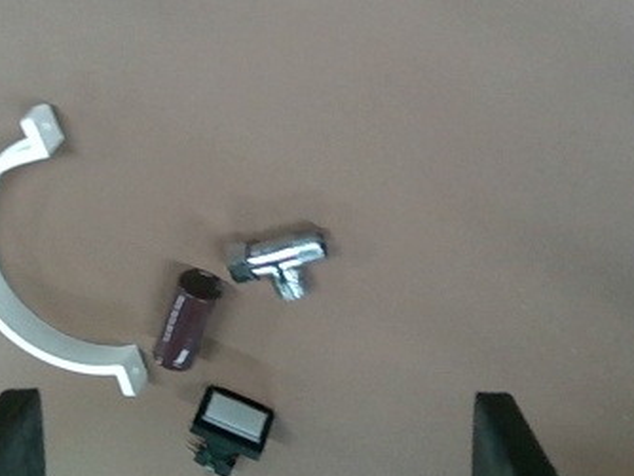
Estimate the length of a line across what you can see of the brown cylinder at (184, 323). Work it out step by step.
Physical span ≈ 6.7 cm
Edge pixels: (167, 368), (205, 271)
Span in pixels = √((205 - 167)² + (368 - 271)²) = 104 px
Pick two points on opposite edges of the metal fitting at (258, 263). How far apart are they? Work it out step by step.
Physical span ≈ 4.9 cm
Edge pixels: (228, 263), (310, 263)
Span in pixels = 310 - 228 = 82 px
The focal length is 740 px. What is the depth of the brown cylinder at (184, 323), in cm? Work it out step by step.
Depth = focal length × physical span / span in pixels = 740 × 6.7 / 104 = 47.7 cm
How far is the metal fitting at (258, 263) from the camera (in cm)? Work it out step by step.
Depth = focal length × physical span / span in pixels = 740 × 4.9 / 82 = 44.2 cm
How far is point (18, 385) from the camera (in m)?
0.531
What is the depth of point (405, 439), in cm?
49.1
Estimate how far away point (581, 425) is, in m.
0.465
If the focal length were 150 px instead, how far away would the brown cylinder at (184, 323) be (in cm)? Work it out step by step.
Depth = focal length × physical span / span in pixels = 150 × 6.7 / 104 = 9.7 cm
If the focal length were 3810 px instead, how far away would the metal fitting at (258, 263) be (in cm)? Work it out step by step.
Depth = focal length × physical span / span in pixels = 3810 × 4.9 / 82 = 227.7 cm
